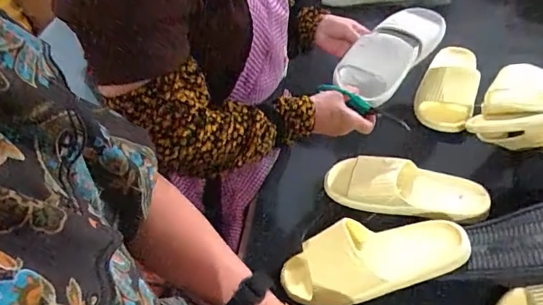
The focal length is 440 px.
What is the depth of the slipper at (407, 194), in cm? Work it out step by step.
Edges: (324, 179), (491, 199)
True size across the line of sight ≈ 27.0 cm
Apparent size = sqrt((491 - 324)^2 + (199 - 179)^2) = 168 px
Distance = focal length * true size / apparent size = 440 * 27.0 / 168 = 70.7 cm
